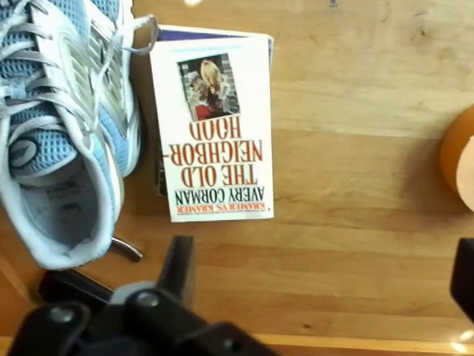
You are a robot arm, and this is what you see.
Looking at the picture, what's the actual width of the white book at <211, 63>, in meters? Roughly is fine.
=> 0.11 m
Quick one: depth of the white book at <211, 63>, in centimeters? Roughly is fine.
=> 43 cm
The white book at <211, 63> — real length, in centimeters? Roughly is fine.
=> 18 cm
